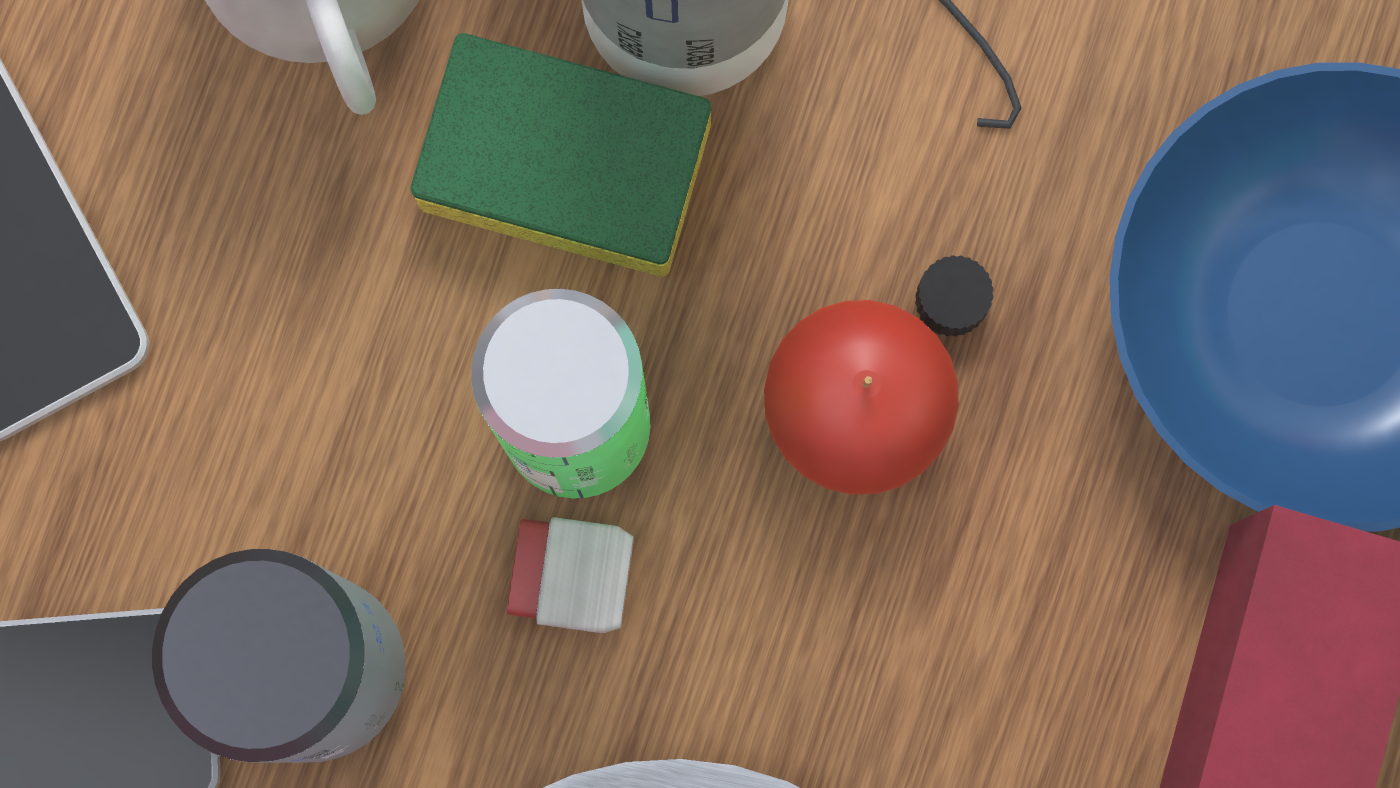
From the camera's viewpoint, is the can @ [563, 391] closer in than the spot at pixel [38, 149]? -> Yes.
Estimate depth: the sponge @ [561, 154]. Give it in cm. Just the number. -> 92.1
How much distance separates the camera from the plug @ [571, 574], in cm? Just the number. -> 91.8
Estimate depth: the spot at pixel [688, 326]. Give it in cm. Just the number. -> 94.3
Find the distance between the spot at pixel [408, 672] and the camera. Give it in cm. Just the number. -> 92.6
distance from the plug @ [571, 574] to the sponge @ [561, 154], in cm? Just the number. -> 14.8
